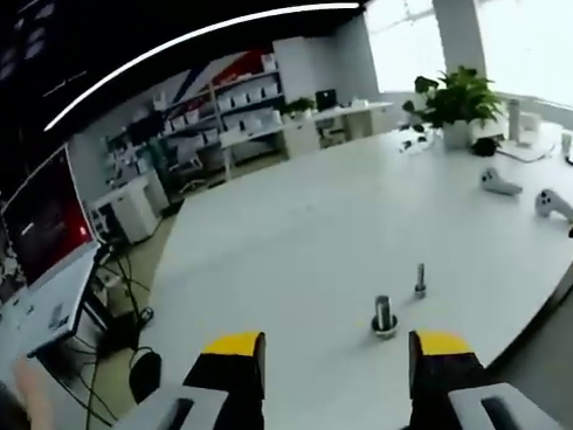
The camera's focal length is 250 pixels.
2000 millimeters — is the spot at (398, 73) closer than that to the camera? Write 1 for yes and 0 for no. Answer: 0
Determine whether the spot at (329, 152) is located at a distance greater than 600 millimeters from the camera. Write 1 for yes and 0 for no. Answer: 1
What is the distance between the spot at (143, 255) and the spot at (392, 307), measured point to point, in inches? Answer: 118.6
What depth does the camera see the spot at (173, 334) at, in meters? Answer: 0.407
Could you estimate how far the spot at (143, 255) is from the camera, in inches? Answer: 103.3
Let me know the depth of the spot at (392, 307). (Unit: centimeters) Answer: 32.1
